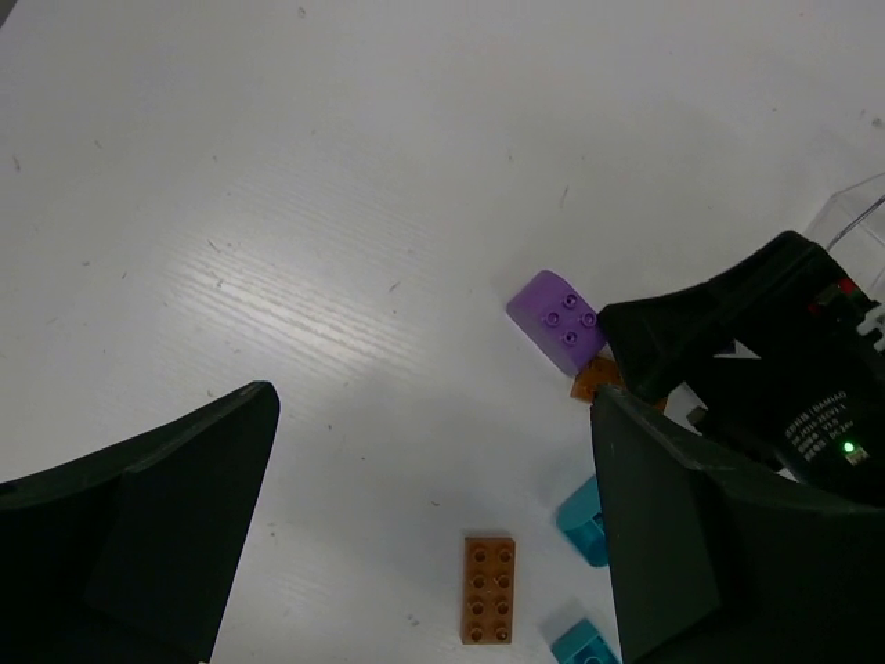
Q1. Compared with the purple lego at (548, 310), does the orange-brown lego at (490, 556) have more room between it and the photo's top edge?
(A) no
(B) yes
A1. (B) yes

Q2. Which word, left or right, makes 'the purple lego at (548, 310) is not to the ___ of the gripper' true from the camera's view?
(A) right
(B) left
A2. (B) left

